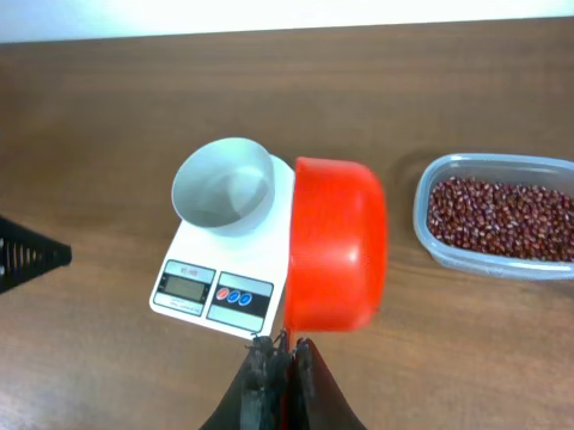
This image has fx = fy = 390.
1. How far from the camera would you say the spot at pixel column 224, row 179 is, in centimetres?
It's about 48.6 centimetres away.
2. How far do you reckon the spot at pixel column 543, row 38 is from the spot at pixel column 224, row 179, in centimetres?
About 48.4 centimetres apart.
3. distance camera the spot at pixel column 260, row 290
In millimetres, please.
Close to 427 millimetres.
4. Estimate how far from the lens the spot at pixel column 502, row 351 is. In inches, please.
About 14.2 inches from the camera.
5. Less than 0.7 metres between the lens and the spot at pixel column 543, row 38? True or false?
True.
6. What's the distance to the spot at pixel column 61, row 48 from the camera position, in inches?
32.7 inches from the camera.
